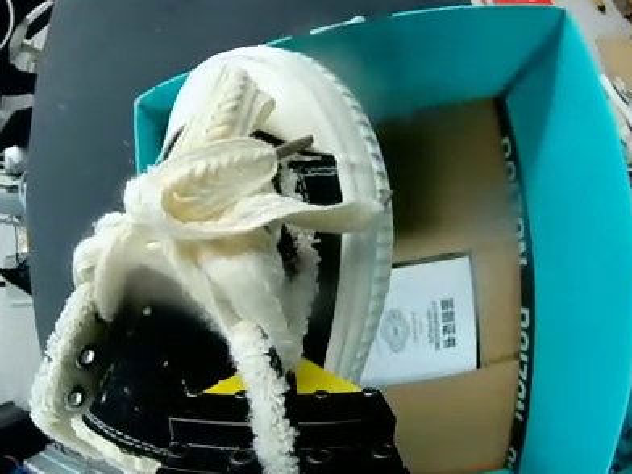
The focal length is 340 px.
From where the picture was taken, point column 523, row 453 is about 24.0 cm away.
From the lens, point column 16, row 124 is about 85.2 cm away.
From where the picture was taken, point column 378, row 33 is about 16.9 cm away.
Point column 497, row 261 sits 28.4 cm from the camera.
